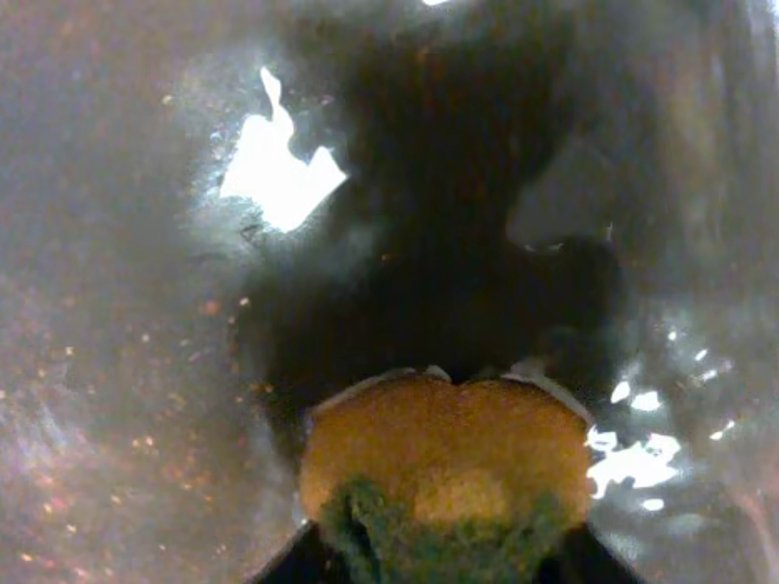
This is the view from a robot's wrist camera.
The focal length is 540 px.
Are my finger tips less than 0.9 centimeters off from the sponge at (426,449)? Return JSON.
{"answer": false}
